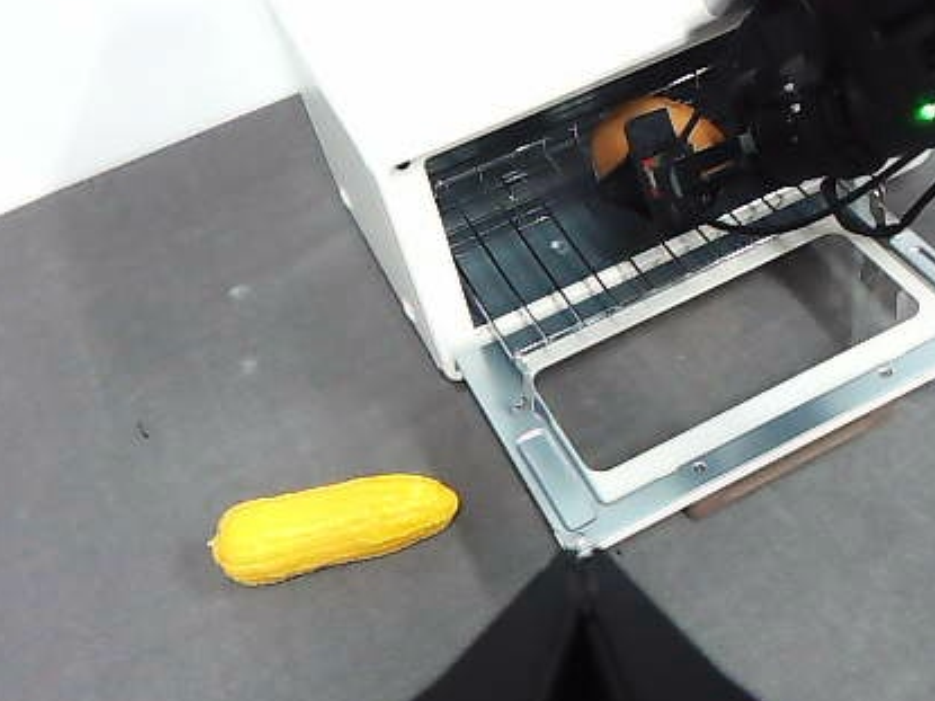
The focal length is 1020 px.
Operator: Whats the length of the yellow corn cob seen at (280, 537)
(in cm) A rough figure will do. Write numbers in words.
Robot: thirteen centimetres
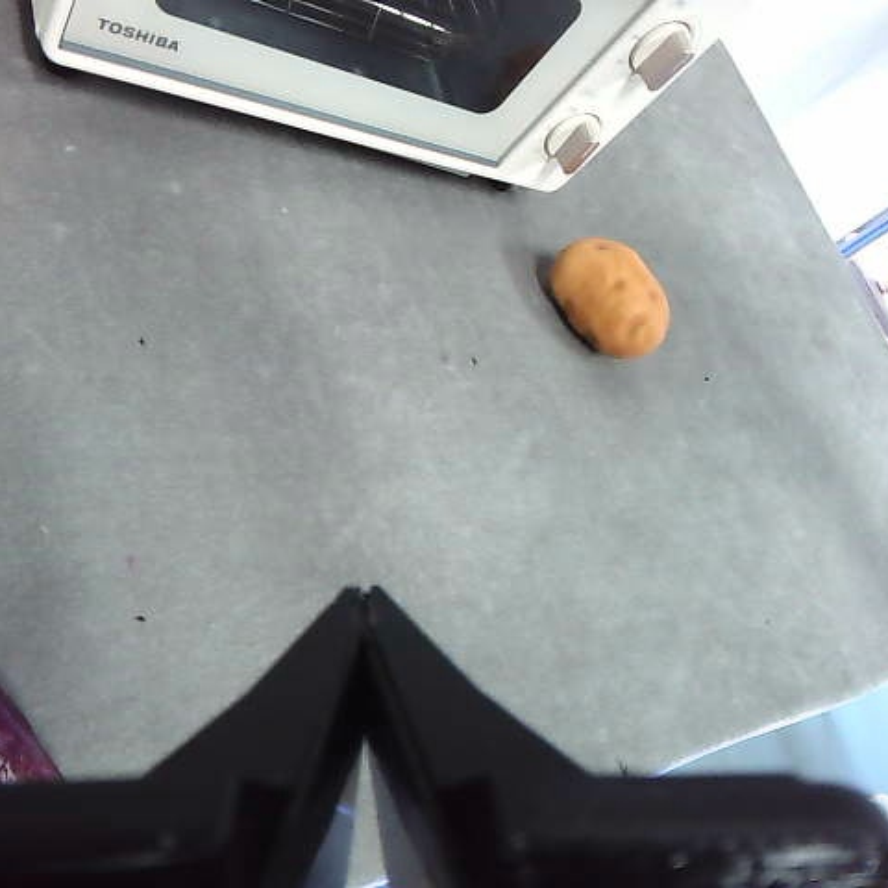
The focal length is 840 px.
Operator: Whats the length of the potato seen at (609, 295)
(in cm) A rough figure will do. Write numbers in words.
Robot: nine centimetres
